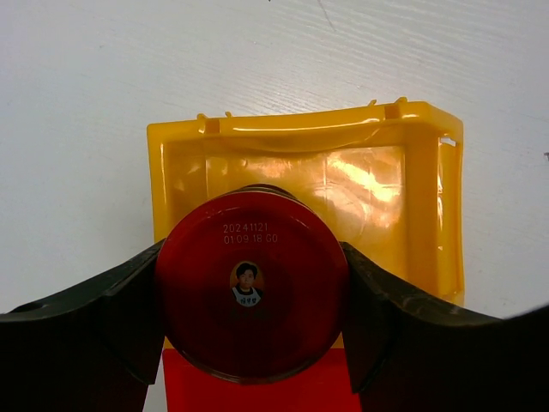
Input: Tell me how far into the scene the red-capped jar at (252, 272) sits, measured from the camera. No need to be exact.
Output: 10 centimeters.
